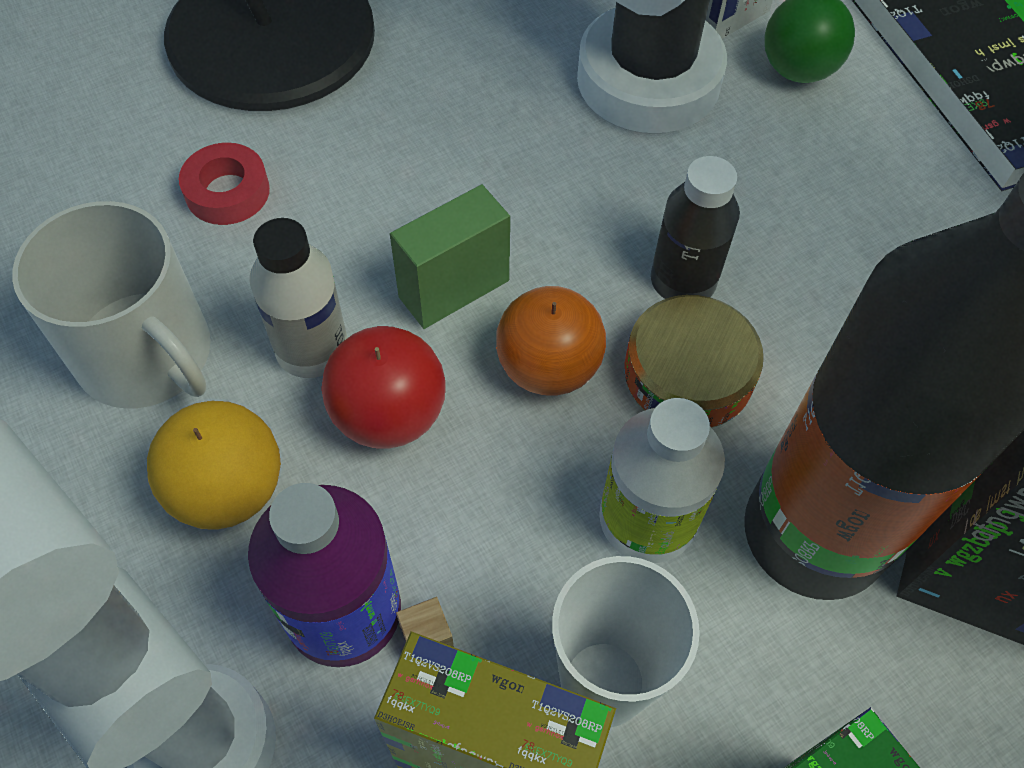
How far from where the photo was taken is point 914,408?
41.5cm

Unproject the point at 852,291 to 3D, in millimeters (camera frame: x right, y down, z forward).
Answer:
(235, -64, 713)

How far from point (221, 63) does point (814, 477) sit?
548 millimetres

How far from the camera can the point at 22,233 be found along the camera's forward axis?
28.62 inches

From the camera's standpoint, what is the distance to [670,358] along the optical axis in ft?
2.109

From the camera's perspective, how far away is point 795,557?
571 mm

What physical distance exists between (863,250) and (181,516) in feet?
1.609

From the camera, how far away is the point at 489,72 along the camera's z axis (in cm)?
81.1

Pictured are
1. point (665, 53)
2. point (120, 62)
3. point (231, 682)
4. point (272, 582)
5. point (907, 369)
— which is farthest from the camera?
point (120, 62)

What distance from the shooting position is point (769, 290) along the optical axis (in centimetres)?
71.2

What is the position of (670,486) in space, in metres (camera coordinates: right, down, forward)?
(0.082, 0.053, 0.534)

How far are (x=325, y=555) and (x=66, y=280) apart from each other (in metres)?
0.294

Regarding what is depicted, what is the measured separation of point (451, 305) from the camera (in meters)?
0.689

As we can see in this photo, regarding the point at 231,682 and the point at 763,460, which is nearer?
the point at 231,682

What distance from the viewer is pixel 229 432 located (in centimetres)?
57.7

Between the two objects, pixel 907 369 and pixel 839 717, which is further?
pixel 839 717

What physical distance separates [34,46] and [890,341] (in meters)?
0.714
